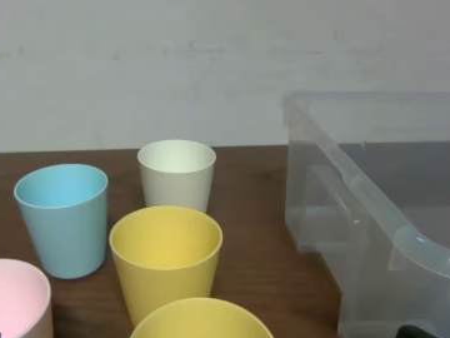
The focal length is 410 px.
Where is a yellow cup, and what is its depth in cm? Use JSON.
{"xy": [165, 238], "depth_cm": 31.8}
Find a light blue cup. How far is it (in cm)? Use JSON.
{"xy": [59, 193], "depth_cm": 36.3}
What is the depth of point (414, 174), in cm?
44.0
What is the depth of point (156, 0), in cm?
50.0
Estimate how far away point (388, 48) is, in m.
0.556
